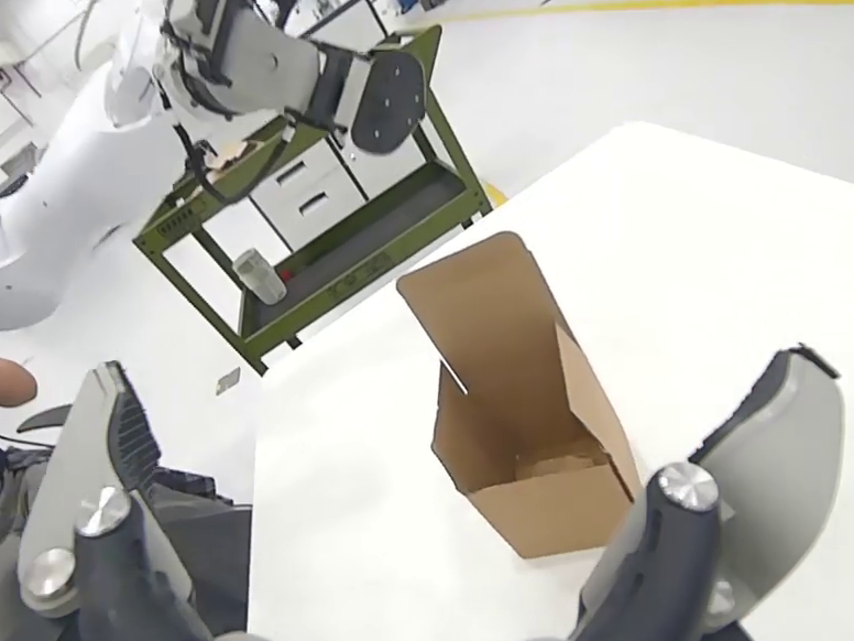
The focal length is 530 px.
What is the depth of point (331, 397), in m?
0.59
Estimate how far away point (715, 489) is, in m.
0.07
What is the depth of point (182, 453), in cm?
190.8
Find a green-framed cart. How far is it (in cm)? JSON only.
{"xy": [420, 219], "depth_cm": 119.7}
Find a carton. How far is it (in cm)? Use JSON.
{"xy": [528, 437], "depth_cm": 37.2}
